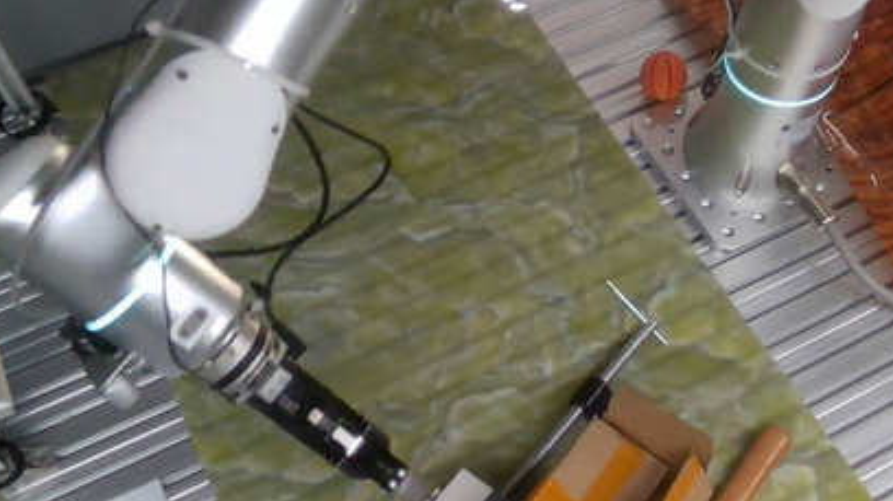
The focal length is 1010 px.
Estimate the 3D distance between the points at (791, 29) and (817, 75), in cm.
7.5
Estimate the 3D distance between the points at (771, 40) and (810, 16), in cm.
5.3
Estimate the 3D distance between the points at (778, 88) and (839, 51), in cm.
7.0
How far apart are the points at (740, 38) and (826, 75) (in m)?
0.097
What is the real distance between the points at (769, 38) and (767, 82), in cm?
5.6
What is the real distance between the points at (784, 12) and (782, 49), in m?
0.045
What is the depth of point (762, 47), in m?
1.024
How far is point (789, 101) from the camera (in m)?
1.073
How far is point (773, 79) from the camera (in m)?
1.049
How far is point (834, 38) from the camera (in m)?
0.999
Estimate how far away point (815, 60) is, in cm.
101.9
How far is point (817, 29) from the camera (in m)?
0.982
